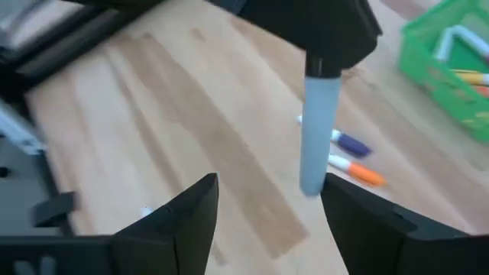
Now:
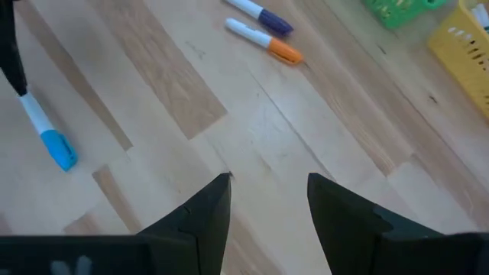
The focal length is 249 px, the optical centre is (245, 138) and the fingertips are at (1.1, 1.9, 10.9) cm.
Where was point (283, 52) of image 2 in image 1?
[364, 176]
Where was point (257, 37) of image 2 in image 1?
[337, 162]
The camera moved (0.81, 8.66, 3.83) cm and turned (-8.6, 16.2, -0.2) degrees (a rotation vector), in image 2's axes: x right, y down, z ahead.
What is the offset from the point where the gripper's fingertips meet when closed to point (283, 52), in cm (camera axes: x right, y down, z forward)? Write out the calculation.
Same point in image 1: (364, 176)
Lens distortion: small
With the camera's turn undone = (364, 176) rotated by (8.6, -16.2, 0.2) degrees = (285, 137)
Parallax in y = 137 − 52 = 85 px
Pixels from centre = 137 − 138 = -1 px
Depth = (focal length × move down − pixels from centre × move ahead) ÷ parallax = (249 × 8.66 − (-1) × 3.83) ÷ 85 = (2156.34 − (-3.83)) ÷ 85 = 2160.17 ÷ 85 = 25.4 cm
Right of the camera = (x − centre x) × depth ÷ focal length = (283 − 245) × 25.4 ÷ 249 = 3.9 cm
Down from the camera = (y − centre y) × depth ÷ focal length = (52 − 138) × 25.4 ÷ 249 = -8.8 cm
Offset = (right, down, depth) − fingertips = (3.9, -8.8, 25.4) − (1.1, 1.9, 10.9) = (2.8, -10.7, 14.5) cm
Between the fingers? no
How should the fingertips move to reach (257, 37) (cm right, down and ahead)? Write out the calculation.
Same point in image 1: (337, 162)
Lens distortion: small
With the camera's turn undone = (337, 162) rotated by (8.6, -16.2, 0.2) degrees = (262, 124)
Parallax in y = 124 − 37 = 87 px
Pixels from centre = 124 − 138 = -14 px
Depth = (focal length × move down − pixels from centre × move ahead) ÷ parallax = (249 × 8.66 − (-14) × 3.83) ÷ 87 = (2156.34 − (-53.62)) ÷ 87 = 2209.96 ÷ 87 = 25.4 cm
Right of the camera = (x − centre x) × depth ÷ focal length = (257 − 245) × 25.4 ÷ 249 = 1.2 cm
Down from the camera = (y − centre y) × depth ÷ focal length = (37 − 138) × 25.4 ÷ 249 = -10.3 cm
Offset = (right, down, depth) − fingertips = (1.2, -10.3, 25.4) − (1.1, 1.9, 10.9) = (0.1, -12.2, 14.5) cm
Between the fingers? no
